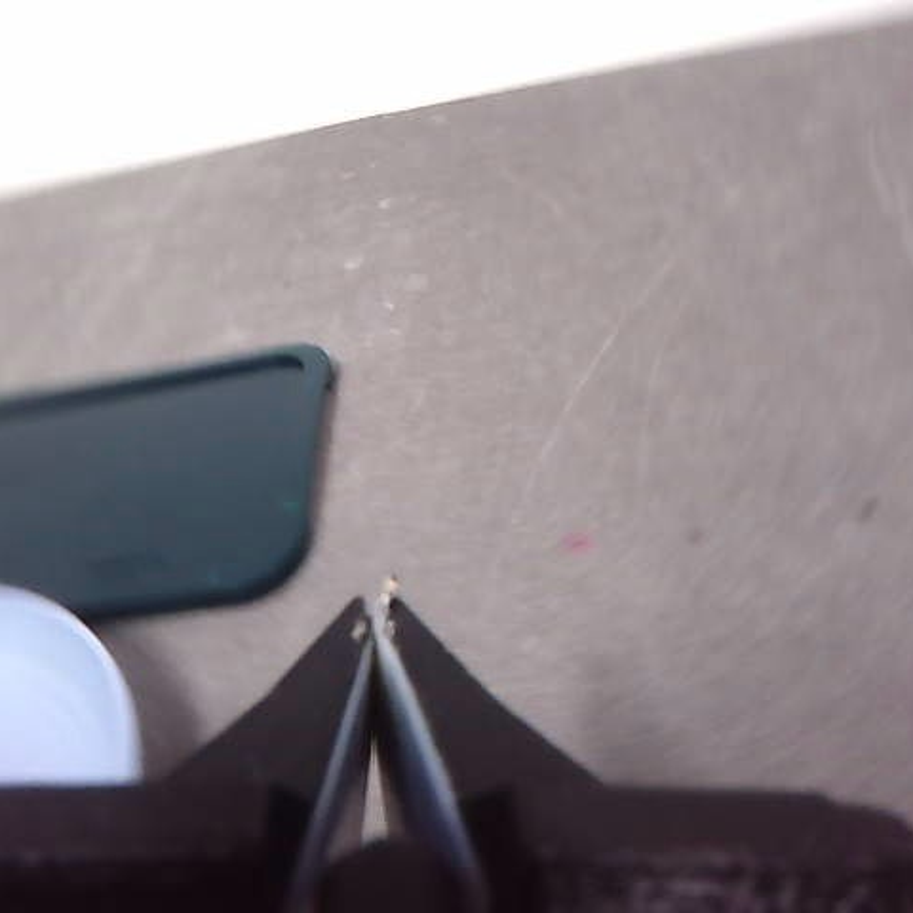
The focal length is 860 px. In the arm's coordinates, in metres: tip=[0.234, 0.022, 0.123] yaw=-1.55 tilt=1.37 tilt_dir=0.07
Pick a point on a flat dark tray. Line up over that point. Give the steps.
Flat dark tray: at (73, 484)
Where the gripper would land: below the image
Offset right in the image ≈ -0.153 m
Offset up in the image ≈ 0.211 m
Image right, in the arm's axes = (cos(yaw), sin(yaw)) = (cos(-1.55), sin(-1.55)) = (0.021, -1.000)
Image up, in the arm's axes = (-sin(yaw), cos(yaw)) = (1.000, 0.021)
Move = offset right · image right + offset up · image up = -0.153 · (0.021, -1.000) + 0.211 · (1.000, 0.021) = (0.208, 0.157) m
Goal = tip + move = (0.234, 0.022) + (0.208, 0.157) = (0.442, 0.179) m
Length of the move = √(0.208² + 0.157²) = 0.261 m
Lined up before the move (within 0.02 m)? 0.261 ≥ 0.02, so no
